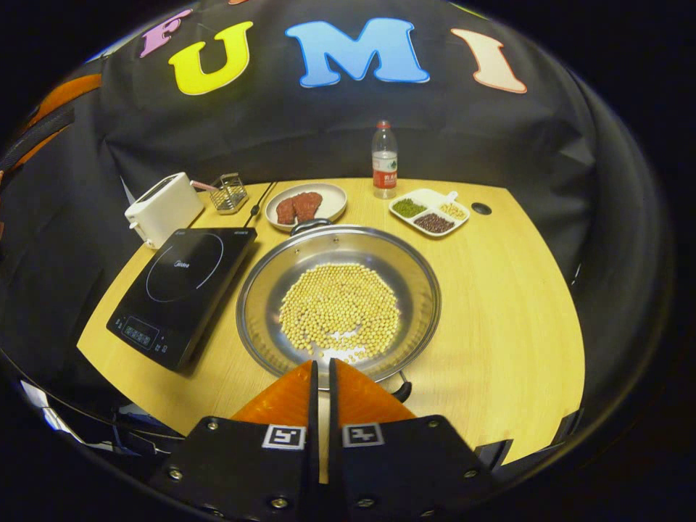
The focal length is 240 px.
Query: How far is the spot at (426,207) from where the picture was taken, in millimeters?
Result: 506 millimetres
Query: is the spot at (336,283) closer than 200 millimetres to the camera
Reply YES or NO.
Result: NO
Query: farther from camera: the spot at (353,155) or the spot at (295,330)?
Result: The spot at (353,155)
Query: Who's closer to the camera, the spot at (163,256) or the spot at (252,202)?
Result: The spot at (163,256)
Query: I'd like the distance from the camera to the spot at (444,295). Use millimeters.
Result: 348 millimetres
